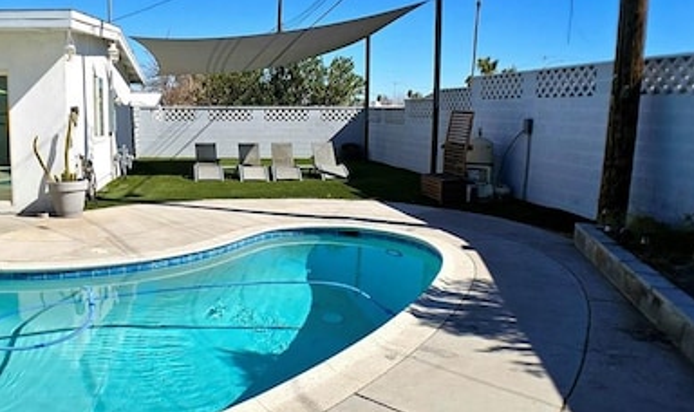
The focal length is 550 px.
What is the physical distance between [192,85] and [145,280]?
39.8m

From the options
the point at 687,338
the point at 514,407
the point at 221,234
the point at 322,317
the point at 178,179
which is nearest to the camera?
the point at 514,407

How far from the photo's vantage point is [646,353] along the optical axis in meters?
4.78

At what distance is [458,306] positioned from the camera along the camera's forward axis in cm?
578

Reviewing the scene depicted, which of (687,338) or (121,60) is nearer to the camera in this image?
(687,338)

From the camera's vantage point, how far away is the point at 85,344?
18.3 ft

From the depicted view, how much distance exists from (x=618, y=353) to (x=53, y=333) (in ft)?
17.9

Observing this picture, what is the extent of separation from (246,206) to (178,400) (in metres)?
7.12

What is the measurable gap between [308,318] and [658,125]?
21.3 feet

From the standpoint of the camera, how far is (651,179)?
9557 mm

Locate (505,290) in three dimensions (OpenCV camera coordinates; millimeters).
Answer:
(1696, 926, 6392)

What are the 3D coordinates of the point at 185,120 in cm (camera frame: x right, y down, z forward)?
(-670, -354, 2215)

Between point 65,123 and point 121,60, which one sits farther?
point 121,60

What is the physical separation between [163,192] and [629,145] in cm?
953

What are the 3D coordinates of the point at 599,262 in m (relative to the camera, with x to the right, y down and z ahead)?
(3.12, 0.72, 7.49)

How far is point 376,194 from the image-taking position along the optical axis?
13745 mm

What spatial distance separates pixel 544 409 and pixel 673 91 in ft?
23.7

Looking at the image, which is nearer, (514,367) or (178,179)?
(514,367)

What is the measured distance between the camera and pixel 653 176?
31.2 ft

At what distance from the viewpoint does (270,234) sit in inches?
375

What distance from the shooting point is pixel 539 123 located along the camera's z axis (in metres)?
12.3

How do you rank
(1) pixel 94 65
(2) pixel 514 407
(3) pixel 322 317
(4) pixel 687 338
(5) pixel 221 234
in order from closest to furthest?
(2) pixel 514 407
(4) pixel 687 338
(3) pixel 322 317
(5) pixel 221 234
(1) pixel 94 65

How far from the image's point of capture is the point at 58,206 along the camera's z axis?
31.7 ft
